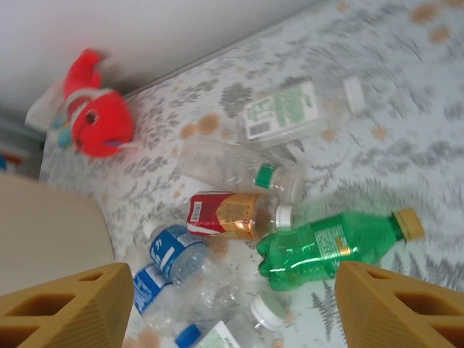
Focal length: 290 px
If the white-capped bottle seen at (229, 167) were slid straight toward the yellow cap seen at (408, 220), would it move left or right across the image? right
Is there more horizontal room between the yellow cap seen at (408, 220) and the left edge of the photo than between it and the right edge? yes
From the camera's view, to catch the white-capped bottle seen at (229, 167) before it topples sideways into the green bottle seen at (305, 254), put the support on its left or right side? right
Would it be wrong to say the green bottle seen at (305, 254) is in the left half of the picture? yes
